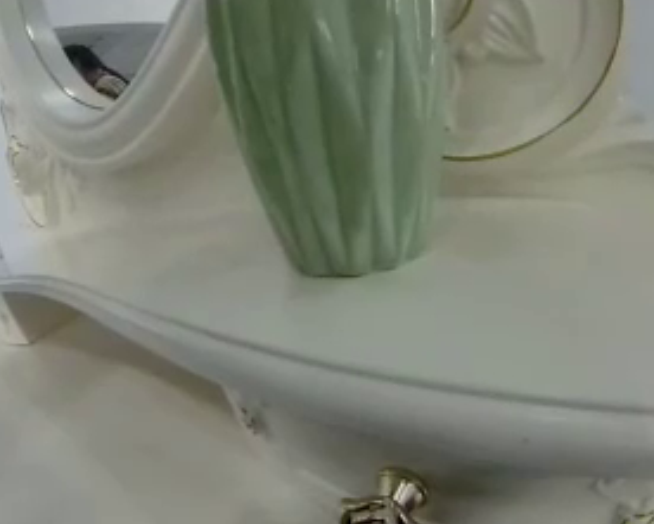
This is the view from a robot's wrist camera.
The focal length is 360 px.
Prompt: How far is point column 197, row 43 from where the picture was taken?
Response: 21.7 cm.

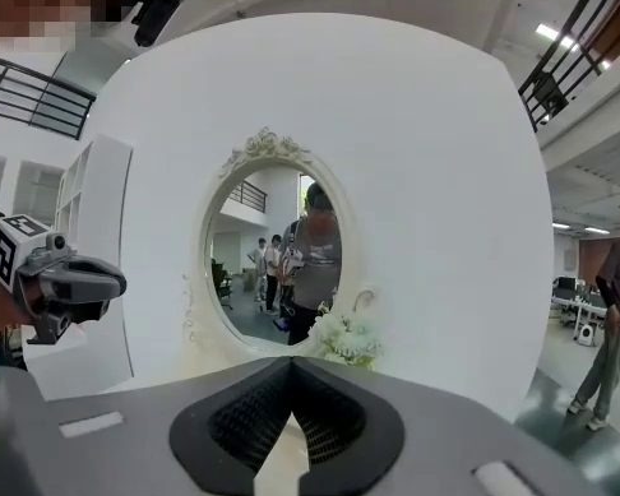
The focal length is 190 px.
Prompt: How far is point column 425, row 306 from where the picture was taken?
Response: 50.5 cm.

